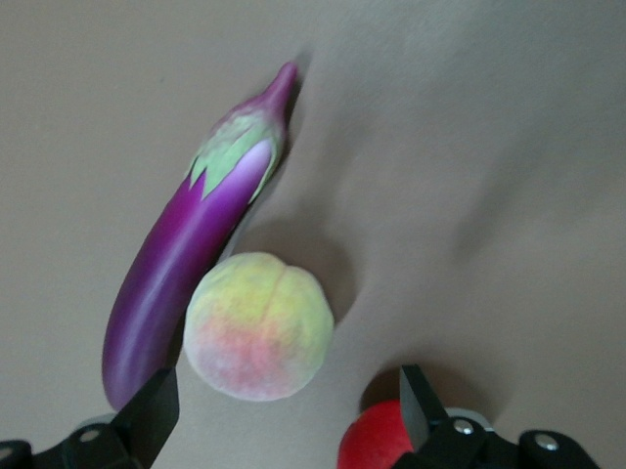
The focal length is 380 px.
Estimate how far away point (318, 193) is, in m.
0.216
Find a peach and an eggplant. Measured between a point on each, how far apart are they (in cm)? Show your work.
Peach: at (259, 321), depth ≈ 17.7 cm
Eggplant: at (236, 161), depth ≈ 18.3 cm
Gap in the image plane ≈ 7.7 cm
Depth gap = 18.3 − 17.7 = 0.6 cm
Total distance = √(gap in the image plane² + depth gap²) = √(7.7² + 0.6²) = 7.7 cm
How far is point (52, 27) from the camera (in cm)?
22.1
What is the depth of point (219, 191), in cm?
18.7
